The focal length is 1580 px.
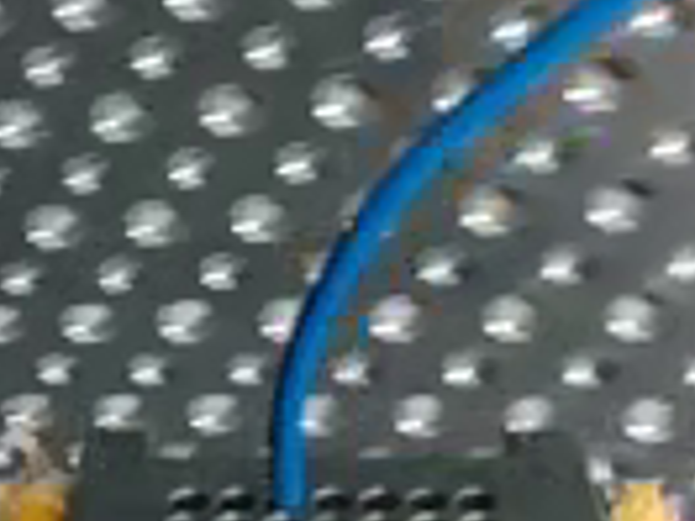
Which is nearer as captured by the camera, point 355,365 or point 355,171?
point 355,171

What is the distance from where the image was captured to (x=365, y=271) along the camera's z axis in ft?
0.86

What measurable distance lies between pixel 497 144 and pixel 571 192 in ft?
0.04

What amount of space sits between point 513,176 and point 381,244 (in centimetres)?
2.6

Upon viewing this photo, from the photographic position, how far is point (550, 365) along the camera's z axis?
26.1 cm

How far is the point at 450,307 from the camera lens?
0.858 ft

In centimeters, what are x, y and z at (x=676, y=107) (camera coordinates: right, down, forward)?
(4.8, -2.2, 23.2)

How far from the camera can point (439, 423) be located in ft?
0.90

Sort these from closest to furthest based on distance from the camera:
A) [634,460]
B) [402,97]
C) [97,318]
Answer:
[402,97] < [634,460] < [97,318]

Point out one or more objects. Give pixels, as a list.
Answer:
- blue cable [365,228]

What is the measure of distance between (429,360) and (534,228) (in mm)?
33

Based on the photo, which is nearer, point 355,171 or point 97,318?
point 355,171

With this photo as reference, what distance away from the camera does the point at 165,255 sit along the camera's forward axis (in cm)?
27.3

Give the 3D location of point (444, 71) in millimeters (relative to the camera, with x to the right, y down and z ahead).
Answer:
(15, -29, 240)

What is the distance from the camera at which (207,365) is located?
283mm

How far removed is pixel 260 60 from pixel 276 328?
5.0 centimetres

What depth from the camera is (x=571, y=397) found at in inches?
10.35

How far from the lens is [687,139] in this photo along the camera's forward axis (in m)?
0.23
